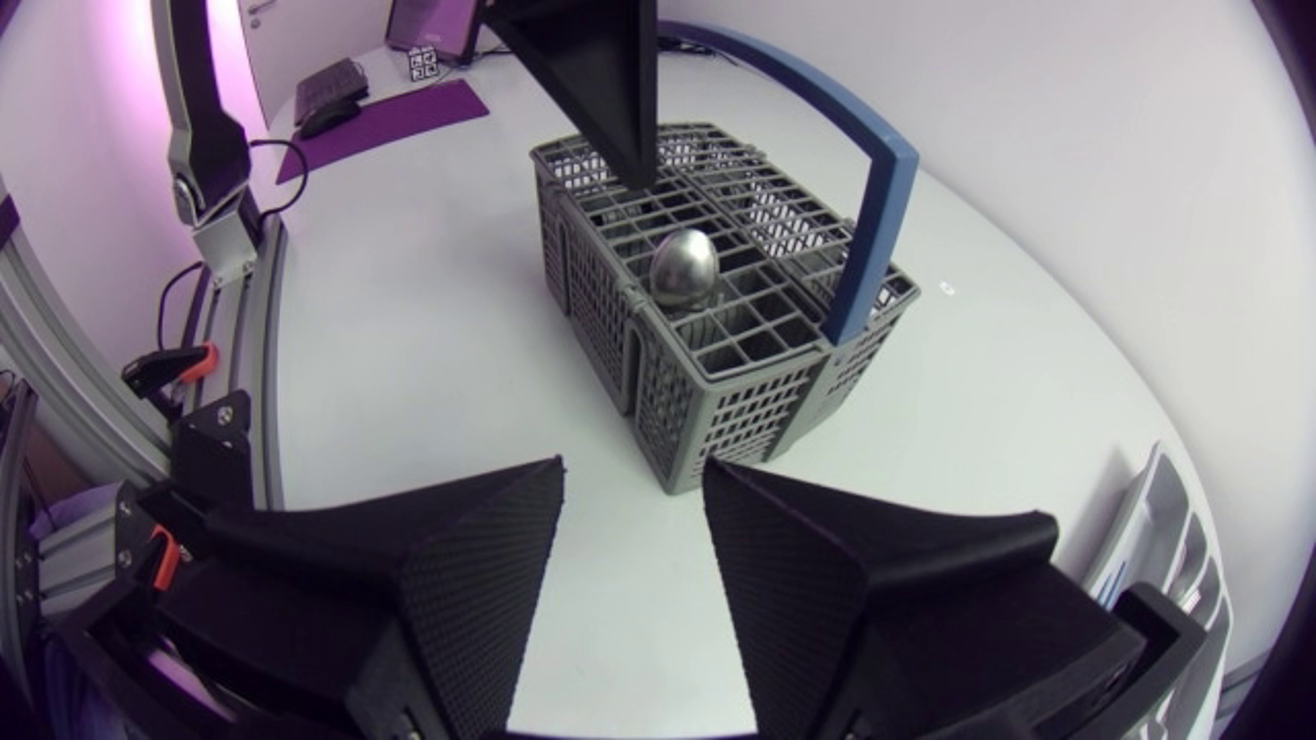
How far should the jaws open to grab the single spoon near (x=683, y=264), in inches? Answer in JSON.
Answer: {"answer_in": 1.1}
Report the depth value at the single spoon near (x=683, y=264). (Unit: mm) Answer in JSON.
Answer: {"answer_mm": 187}
